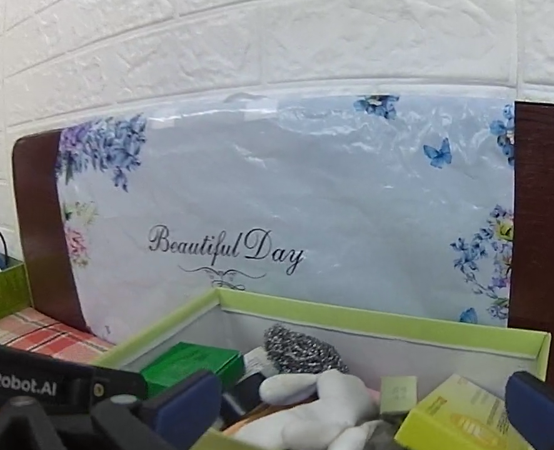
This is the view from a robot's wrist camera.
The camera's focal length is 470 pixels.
Question: What's the depth of the surface at (485, 20) in this frame? Reply in plain English.
Answer: 273 millimeters or so.

Question: What's the depth of the surface at (18, 447) in this frame? Reply in plain English.
Answer: 74 millimeters or so.

Question: What's the depth of the surface at (494, 159) in this frame? Reply in plain English.
Answer: 269 millimeters or so.

Question: What's the depth of the surface at (276, 298) in this frame? Reply in plain English.
Answer: 376 millimeters or so.

Question: What's the depth of the surface at (414, 430) in this frame? Reply in plain English.
Answer: 205 millimeters or so.

